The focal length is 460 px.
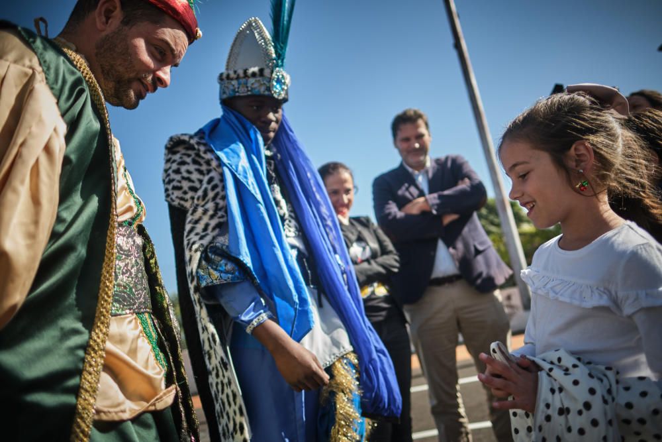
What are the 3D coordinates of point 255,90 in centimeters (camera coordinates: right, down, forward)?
(-37, -64, 226)

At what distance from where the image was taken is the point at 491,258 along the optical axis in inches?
140

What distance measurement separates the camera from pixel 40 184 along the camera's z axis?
1.00 meters

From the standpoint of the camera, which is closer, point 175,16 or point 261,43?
point 175,16

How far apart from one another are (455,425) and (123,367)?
8.81 feet

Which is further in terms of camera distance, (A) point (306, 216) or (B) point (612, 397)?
(A) point (306, 216)

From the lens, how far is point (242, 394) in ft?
6.28

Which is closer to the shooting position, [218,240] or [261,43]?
[218,240]

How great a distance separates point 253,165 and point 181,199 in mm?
350

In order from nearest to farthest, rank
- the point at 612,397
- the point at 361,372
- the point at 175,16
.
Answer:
the point at 612,397, the point at 175,16, the point at 361,372

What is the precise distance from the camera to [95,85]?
4.28ft

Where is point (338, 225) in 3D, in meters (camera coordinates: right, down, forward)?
(0.04, 0.02, 2.41)

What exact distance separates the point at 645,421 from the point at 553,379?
0.81 feet

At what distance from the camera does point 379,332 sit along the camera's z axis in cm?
323

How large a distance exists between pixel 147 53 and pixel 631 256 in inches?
65.8

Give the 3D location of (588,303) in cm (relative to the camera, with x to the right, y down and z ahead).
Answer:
(81, 26, 146)

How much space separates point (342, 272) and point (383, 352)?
0.44m

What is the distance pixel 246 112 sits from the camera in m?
2.29

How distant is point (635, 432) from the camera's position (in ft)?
4.35

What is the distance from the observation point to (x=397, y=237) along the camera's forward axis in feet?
12.2

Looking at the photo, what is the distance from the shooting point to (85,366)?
3.59ft

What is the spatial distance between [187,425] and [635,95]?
2826 mm

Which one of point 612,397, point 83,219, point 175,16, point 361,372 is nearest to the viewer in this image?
point 83,219
